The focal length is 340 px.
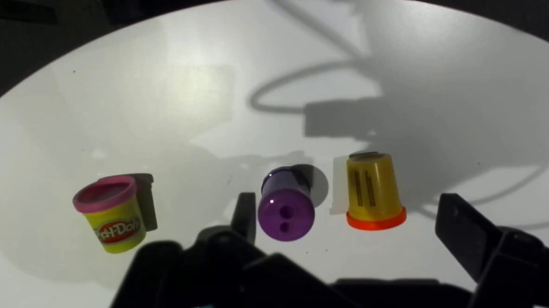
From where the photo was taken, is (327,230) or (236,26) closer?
(236,26)

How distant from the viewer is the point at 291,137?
0.31 metres

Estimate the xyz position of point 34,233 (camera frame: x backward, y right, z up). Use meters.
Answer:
(-0.343, -0.238, -0.079)

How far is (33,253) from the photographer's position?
350mm

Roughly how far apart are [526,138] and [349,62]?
174mm

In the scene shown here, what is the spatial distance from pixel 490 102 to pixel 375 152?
10.6 cm

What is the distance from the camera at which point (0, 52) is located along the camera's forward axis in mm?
1096

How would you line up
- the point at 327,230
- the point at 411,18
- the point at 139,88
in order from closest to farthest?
the point at 411,18
the point at 139,88
the point at 327,230

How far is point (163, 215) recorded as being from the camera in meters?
0.33

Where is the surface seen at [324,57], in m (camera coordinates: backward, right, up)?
(-0.284, 0.042, 0.081)

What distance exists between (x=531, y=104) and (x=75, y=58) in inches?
15.32

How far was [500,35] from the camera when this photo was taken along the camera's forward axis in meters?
0.27

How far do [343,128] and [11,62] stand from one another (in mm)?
1230

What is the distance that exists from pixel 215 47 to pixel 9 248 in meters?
0.29

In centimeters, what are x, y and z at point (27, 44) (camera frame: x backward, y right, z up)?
(-108.5, -76.8, 34.3)

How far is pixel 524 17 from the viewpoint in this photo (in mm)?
1008

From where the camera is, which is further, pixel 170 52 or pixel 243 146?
pixel 243 146

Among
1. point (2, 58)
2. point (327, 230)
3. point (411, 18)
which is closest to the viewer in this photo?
point (411, 18)

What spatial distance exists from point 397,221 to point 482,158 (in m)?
0.11

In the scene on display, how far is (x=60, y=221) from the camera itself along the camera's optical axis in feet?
1.11

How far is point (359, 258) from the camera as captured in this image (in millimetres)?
342

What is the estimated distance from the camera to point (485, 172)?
310mm

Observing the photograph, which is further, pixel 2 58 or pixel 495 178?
pixel 2 58
